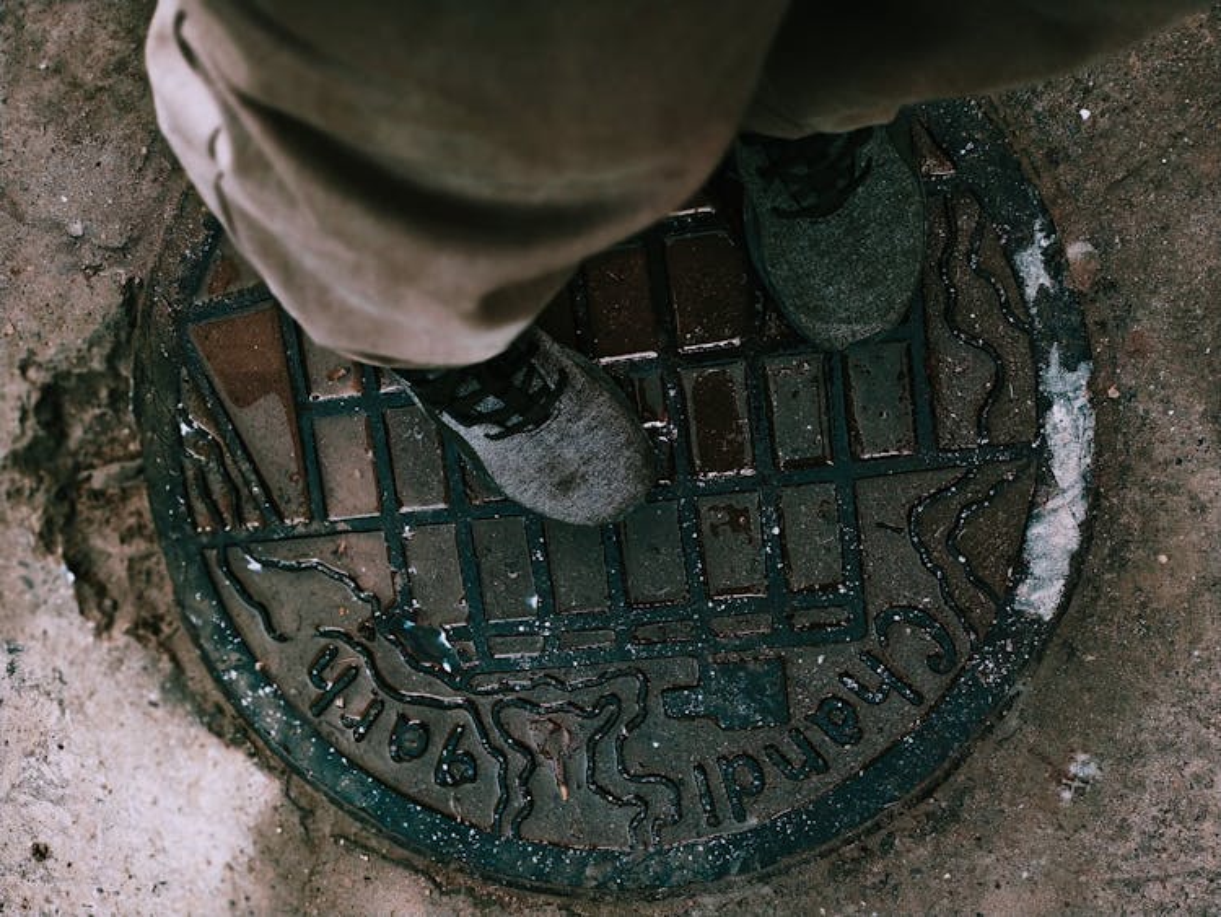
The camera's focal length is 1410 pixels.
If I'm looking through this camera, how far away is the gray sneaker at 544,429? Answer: 85.3 centimeters or so.
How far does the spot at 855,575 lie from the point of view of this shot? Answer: Depth: 91.1 centimeters.
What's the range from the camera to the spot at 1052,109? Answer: Maybe 90.8 centimeters.
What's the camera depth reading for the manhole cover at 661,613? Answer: I'd estimate 92.5 centimeters.
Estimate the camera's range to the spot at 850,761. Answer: Estimated at 92.3 centimeters.
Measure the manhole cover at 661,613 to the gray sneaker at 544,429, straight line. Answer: It comes to 15.8 centimeters.
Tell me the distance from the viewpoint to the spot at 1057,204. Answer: It's about 90.7 centimeters away.
